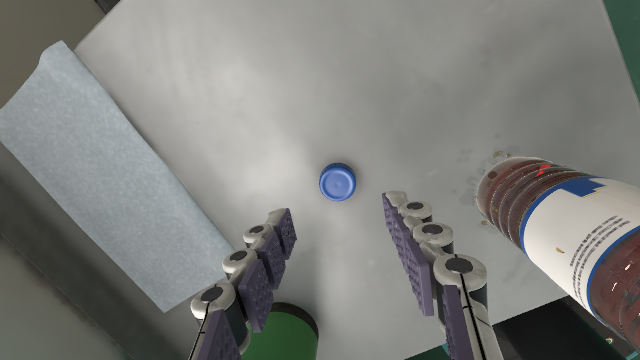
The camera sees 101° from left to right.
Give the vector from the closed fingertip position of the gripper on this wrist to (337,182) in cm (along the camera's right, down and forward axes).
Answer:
(0.5, -2.6, 7.1)

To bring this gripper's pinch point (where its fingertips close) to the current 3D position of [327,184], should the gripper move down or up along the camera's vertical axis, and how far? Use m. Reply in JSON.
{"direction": "up", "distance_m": 0.024}

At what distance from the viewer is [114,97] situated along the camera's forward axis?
22.4 cm

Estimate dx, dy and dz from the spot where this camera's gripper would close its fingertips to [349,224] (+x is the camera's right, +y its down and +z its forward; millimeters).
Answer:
(17, 13, 95)

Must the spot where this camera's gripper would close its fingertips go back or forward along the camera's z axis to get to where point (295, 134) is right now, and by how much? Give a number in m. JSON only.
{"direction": "forward", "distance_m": 0.075}

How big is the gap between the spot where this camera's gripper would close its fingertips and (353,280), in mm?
135

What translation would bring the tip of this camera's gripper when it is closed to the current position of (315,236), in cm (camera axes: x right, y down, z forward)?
(-1.4, 2.5, 10.2)

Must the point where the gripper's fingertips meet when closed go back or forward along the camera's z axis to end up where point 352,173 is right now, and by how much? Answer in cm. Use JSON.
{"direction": "forward", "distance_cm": 7.0}

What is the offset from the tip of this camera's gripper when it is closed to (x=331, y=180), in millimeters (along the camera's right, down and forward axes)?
(0, -28, 71)

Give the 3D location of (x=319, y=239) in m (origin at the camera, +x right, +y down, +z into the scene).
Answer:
(0.000, 0.056, 0.249)

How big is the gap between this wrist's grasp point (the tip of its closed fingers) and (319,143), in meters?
0.10

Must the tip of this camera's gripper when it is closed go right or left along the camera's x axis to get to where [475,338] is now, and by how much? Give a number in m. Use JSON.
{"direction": "right", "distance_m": 0.026}

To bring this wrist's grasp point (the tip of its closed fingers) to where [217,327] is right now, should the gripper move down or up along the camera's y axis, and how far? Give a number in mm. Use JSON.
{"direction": "down", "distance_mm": 17}

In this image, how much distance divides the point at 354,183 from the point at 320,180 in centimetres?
2.8

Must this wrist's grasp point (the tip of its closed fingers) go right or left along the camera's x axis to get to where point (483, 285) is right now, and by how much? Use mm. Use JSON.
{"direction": "right", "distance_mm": 38}

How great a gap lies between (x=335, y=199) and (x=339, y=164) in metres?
0.03

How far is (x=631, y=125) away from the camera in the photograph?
19.9 centimetres

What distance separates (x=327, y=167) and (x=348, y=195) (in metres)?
0.03

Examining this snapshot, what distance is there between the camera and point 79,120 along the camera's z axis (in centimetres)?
23.1

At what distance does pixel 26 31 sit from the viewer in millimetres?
455
